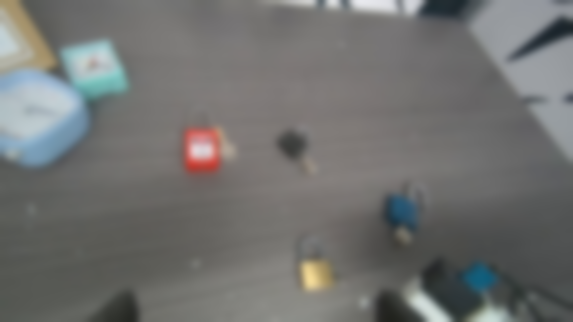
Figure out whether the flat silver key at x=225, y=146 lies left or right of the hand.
Should be left.
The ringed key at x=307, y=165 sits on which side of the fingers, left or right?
Right!
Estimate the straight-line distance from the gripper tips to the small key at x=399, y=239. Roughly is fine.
The fingertips are 30 centimetres from the small key at x=399, y=239.
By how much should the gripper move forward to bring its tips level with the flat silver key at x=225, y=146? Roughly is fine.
I'd say 25 centimetres.
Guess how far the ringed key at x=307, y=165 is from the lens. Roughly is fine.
The ringed key at x=307, y=165 sits about 34 centimetres away.
